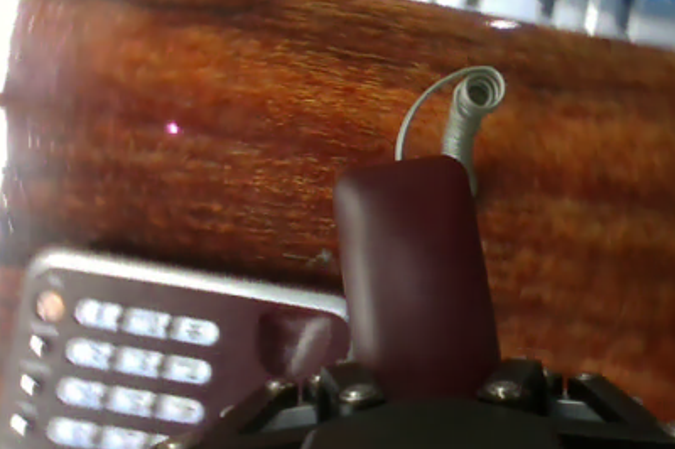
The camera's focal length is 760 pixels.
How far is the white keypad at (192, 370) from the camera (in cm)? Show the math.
True size ~ 2.1 cm
Edges: (166, 367), (209, 373)
Size in the image = sqrt((209 - 166)**2 + (373 - 367)**2) = 43 px
Depth = focal length * true size / size in the image = 760 * 2.1 / 43 = 37.1 cm
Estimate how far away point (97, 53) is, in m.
0.394
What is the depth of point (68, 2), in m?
0.393
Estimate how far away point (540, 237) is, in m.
0.398
